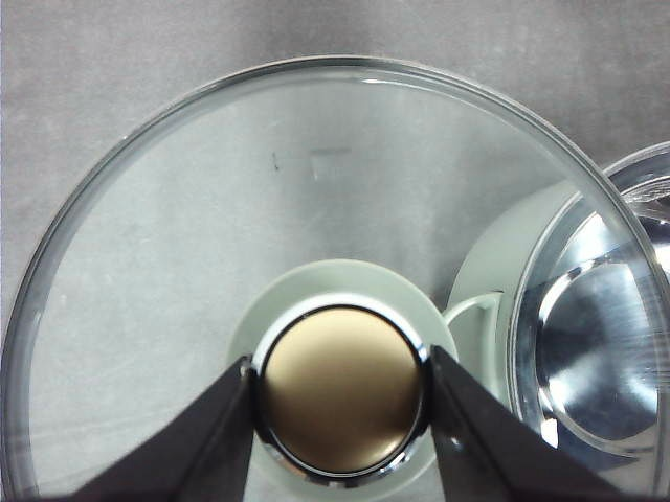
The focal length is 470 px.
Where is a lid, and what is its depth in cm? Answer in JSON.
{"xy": [289, 164], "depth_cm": 38.6}
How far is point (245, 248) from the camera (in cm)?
37.6
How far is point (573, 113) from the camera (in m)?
0.397
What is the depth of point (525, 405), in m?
0.231
